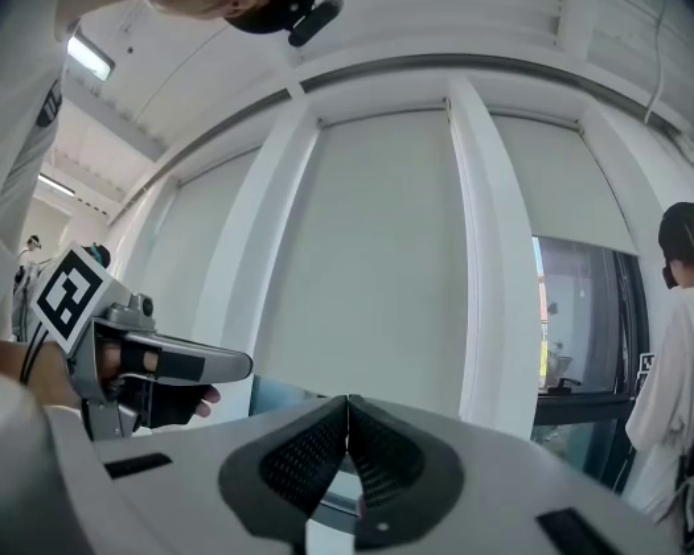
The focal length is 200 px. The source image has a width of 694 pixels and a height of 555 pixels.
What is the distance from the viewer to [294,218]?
2.825 feet

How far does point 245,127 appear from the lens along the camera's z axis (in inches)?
48.04

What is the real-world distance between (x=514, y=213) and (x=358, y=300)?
50.2 cm

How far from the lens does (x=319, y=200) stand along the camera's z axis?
85.5 centimetres

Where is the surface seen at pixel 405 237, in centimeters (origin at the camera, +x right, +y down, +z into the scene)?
(19.9, -14.1, 67.0)

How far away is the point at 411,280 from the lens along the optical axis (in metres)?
0.610

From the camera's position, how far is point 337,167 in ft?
2.964

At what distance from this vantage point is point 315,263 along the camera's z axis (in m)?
0.743

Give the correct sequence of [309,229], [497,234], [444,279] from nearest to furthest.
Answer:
[497,234] < [444,279] < [309,229]

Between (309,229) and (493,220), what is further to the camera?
(309,229)

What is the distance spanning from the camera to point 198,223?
3.923 feet

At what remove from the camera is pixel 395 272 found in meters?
0.635

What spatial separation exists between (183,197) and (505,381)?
7.770ft

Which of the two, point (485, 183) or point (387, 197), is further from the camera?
point (387, 197)

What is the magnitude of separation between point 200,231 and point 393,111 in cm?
137.6

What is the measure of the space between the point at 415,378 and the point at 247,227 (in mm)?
765

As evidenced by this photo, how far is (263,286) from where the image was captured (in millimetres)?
757

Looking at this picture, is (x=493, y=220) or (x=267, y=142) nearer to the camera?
(x=493, y=220)

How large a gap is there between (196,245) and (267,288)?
30.69 inches

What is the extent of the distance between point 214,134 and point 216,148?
0.121 m

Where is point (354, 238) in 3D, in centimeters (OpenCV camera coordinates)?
(2.9, -14.3, 72.8)

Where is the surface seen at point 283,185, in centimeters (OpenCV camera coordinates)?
(-28.5, -41.6, 85.2)

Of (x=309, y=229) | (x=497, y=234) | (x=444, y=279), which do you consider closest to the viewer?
(x=497, y=234)
